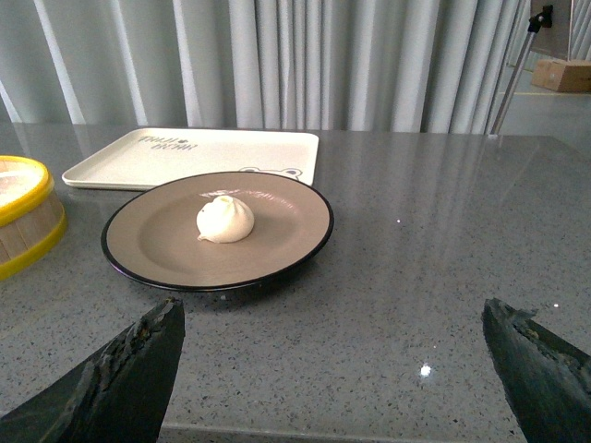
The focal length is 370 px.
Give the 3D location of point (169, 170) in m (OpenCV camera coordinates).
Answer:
(-0.208, -0.092, 0.603)

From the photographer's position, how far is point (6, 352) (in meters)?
0.286

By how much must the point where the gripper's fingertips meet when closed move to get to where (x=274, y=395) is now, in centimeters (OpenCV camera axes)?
(-2.3, 9.4, 15.2)

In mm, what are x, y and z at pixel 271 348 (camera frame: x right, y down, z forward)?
(-20, 96, 287)

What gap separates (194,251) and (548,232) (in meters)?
0.410

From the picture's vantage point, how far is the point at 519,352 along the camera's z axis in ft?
0.277

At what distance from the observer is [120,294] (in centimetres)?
34.3

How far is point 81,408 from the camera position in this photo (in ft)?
0.203

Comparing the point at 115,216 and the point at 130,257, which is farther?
the point at 115,216

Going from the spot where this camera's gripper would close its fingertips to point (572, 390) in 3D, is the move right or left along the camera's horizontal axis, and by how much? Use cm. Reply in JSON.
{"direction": "right", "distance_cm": 4.6}

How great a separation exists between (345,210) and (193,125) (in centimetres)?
49.5

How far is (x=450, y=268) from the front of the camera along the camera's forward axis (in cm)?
37.7

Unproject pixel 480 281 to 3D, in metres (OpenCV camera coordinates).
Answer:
(0.181, 0.054, 0.358)

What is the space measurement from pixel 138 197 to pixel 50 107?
65.3 centimetres

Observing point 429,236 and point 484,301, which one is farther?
point 429,236

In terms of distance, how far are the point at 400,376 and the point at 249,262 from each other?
6.34 inches

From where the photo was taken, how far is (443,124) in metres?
0.781

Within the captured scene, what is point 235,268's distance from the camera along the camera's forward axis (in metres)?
0.338

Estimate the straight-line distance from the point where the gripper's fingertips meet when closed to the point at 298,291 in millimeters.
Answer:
249

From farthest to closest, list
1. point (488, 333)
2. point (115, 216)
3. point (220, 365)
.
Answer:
point (115, 216), point (220, 365), point (488, 333)

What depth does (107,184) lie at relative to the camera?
1.748 feet

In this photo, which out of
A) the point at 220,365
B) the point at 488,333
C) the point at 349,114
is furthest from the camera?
the point at 349,114

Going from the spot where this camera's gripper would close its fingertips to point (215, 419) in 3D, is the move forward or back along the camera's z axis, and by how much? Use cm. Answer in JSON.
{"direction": "forward", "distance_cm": 13.7}

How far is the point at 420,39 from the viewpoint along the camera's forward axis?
2.287 feet

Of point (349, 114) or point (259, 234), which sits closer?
point (259, 234)

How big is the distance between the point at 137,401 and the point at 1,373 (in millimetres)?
274

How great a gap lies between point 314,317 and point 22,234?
305 mm
